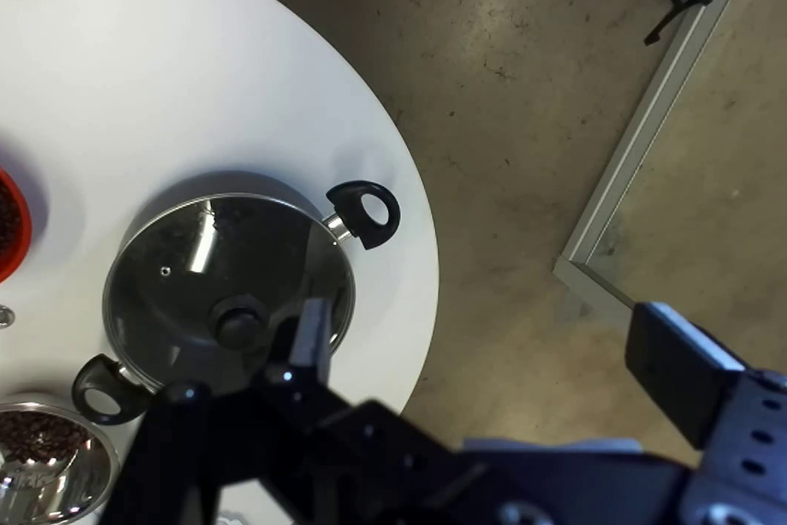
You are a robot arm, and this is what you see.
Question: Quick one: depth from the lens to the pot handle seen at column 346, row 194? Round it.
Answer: 0.53m

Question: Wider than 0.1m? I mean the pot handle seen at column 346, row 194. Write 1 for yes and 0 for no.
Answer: 0

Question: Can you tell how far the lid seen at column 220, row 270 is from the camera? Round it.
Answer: 0.52m

